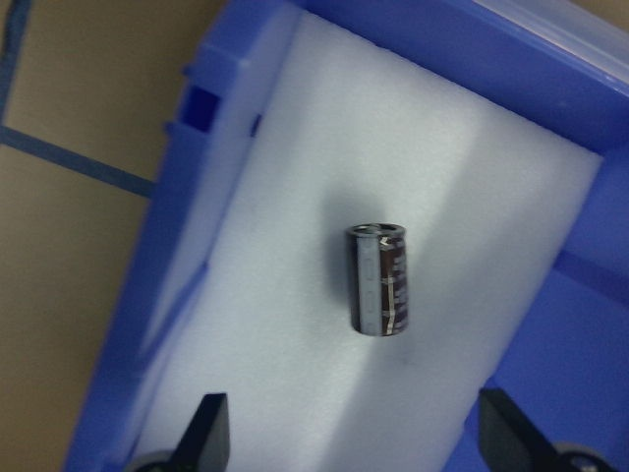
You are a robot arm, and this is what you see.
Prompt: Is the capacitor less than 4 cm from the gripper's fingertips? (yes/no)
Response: no

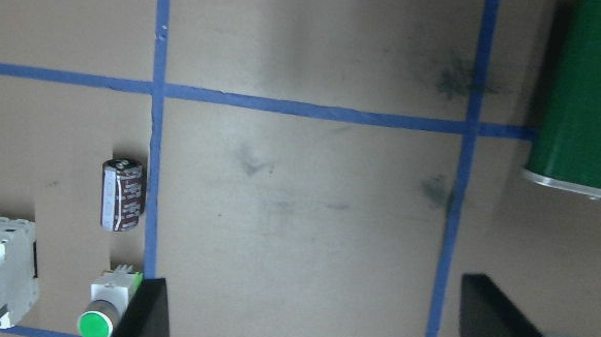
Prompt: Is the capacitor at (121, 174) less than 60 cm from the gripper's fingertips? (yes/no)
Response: yes

